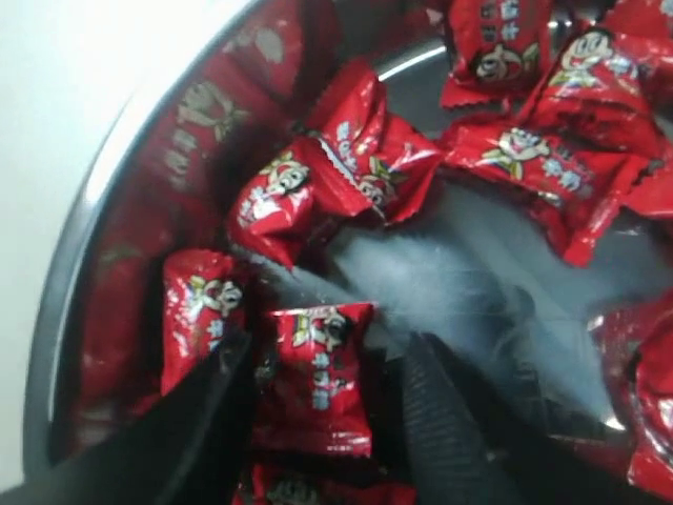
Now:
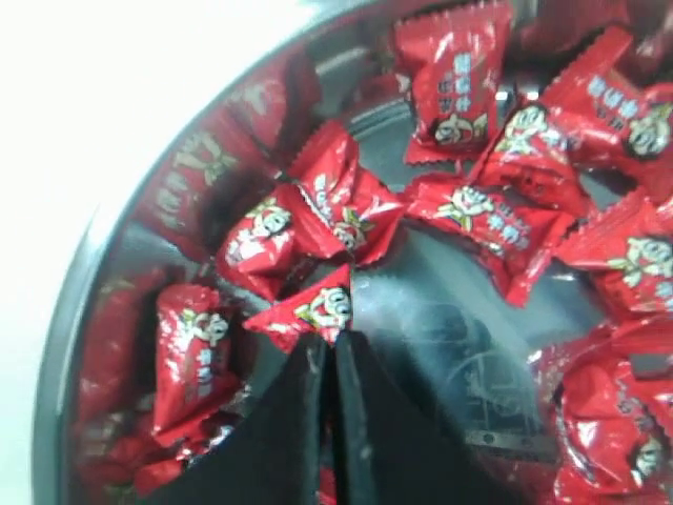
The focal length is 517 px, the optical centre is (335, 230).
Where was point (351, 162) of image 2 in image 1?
[378, 105]
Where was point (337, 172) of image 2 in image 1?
[362, 118]
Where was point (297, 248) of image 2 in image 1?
[317, 207]
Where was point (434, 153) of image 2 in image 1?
[475, 93]
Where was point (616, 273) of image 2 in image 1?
out of view
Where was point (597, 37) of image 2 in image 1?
out of view
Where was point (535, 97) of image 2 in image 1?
[596, 20]
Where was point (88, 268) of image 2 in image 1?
[84, 233]
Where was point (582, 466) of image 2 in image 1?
[663, 451]
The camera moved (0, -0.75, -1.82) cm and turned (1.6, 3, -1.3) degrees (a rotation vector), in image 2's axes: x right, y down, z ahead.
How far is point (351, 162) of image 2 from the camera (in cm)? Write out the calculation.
Match in image 1: (378, 105)
Lens distortion: small
With the camera's turn undone = (378, 105) rotated by (-1.6, -3, 1.3) degrees = (353, 121)
Disparity in y = 121 - 162 = -41 px
Pixels from centre = 121 - 230 = -109 px
Depth = (focal length * move down - pixels from centre * move ahead) / disparity = (517 * (-0.75) - (-109) * (-1.82)) / (-41) = (-387.75 - 198.38) / (-41) = -586.13 / (-41) = 14.3 cm
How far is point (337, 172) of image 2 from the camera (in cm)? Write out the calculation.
Match in image 1: (362, 118)
Lens distortion: small
With the camera's turn undone = (362, 118) rotated by (-1.6, -3, 1.3) degrees = (337, 134)
Disparity in y = 134 - 172 = -38 px
Pixels from centre = 134 - 230 = -96 px
Depth = (focal length * move down - pixels from centre * move ahead) / disparity = (517 * (-0.75) - (-96) * (-1.82)) / (-38) = (-387.75 - 174.72) / (-38) = -562.47 / (-38) = 14.8 cm
